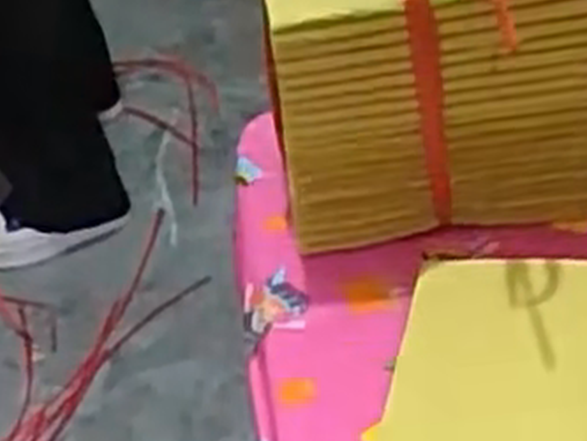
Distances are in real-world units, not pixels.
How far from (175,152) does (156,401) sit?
57.0 centimetres

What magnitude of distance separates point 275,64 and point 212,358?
1108mm

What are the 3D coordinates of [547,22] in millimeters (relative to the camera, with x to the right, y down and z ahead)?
(113, -88, 556)

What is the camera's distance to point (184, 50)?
246.6cm

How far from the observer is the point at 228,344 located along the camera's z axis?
165.2 cm

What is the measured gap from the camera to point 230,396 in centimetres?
161.4

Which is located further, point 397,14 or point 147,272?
point 147,272

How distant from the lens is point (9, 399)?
1668mm

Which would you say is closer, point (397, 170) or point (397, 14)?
point (397, 14)

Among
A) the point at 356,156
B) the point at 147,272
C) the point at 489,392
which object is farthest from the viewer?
the point at 147,272

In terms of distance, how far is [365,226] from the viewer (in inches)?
24.78

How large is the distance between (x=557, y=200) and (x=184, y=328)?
1.131 meters

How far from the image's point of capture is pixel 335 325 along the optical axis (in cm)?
59.2

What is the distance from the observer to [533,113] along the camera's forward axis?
590mm

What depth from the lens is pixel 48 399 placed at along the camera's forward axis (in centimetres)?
160.6

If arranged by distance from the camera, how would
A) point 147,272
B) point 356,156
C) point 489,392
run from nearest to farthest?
point 489,392 → point 356,156 → point 147,272

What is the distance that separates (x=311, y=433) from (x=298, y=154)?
0.432 feet

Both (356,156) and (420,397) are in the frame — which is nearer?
(420,397)

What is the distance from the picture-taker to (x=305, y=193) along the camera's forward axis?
614mm

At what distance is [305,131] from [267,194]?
10.8 cm

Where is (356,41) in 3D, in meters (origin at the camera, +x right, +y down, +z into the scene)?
(0.028, -0.079, 0.560)

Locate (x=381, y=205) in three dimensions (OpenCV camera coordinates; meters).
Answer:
(0.043, -0.007, 0.622)

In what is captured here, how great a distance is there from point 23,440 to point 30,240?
35.7 cm
